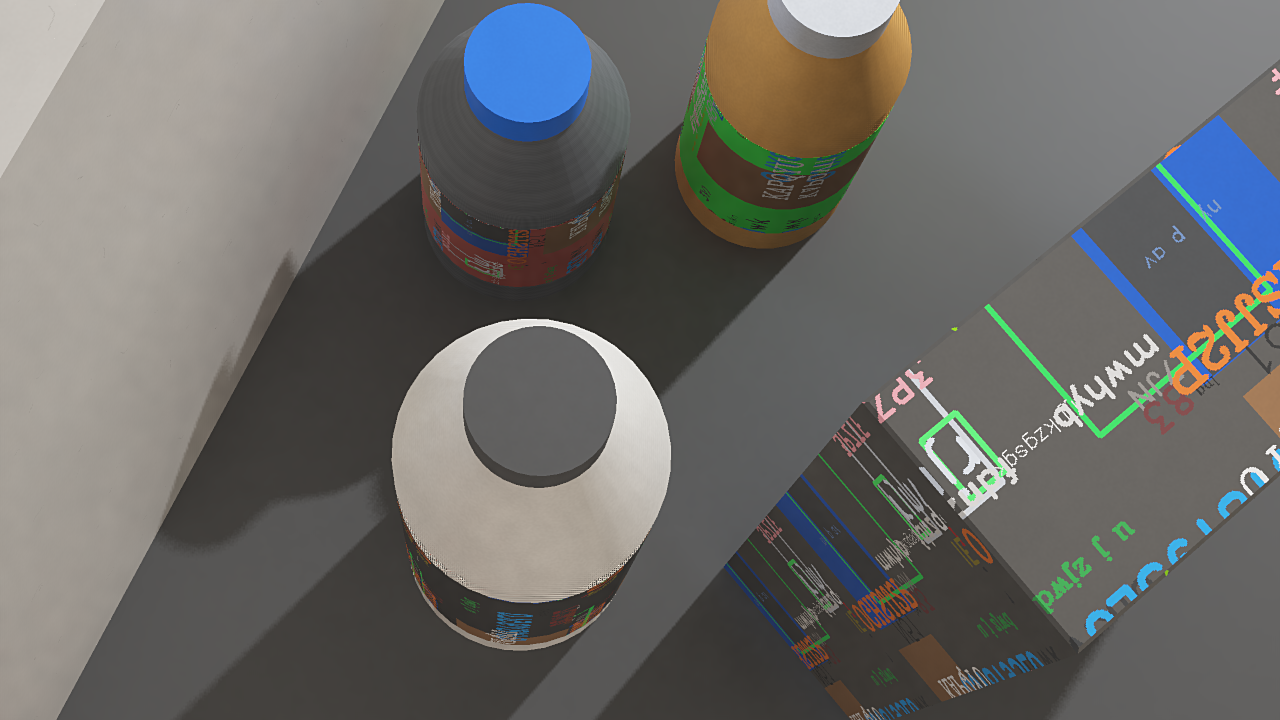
Prompt: Estimate the camera's range to the bottle at pixel column 527, row 479.
Response: 40.1 centimeters

Prompt: Estimate the camera's range to point column 115, row 487.
Response: 49.6 centimeters

Prompt: Estimate the camera's range to point column 1249, row 181.
Response: 38.5 centimeters

Prompt: Estimate the camera's range to point column 423, row 626.
Response: 56.2 centimeters

Prompt: Estimate the camera's range to point column 299, row 168.
Response: 52.8 centimeters

Prompt: Estimate the camera's range to point column 903, row 450.
Response: 36.8 centimeters

Prompt: Depth of point column 1051, row 189 from the viewer?
Response: 60.7 centimeters

